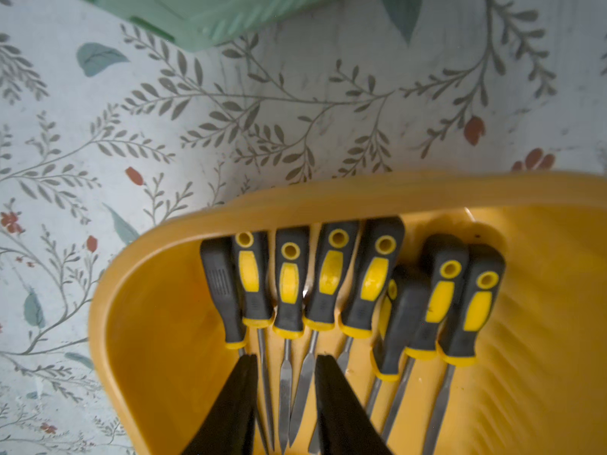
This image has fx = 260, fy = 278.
The storage box near (566, 315) from the point at (289, 99), distance? Give it in m.
0.129 m

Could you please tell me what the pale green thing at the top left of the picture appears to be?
Part of a plastic container

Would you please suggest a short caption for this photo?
Hand tools in a yellow bin

the depth at the storage box near (566, 315)? Give it in m.
0.097 m

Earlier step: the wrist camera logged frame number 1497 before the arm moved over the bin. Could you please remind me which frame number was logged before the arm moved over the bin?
The logged frame number was 1497.

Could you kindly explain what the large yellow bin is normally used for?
It is normally used for holding and storing items.

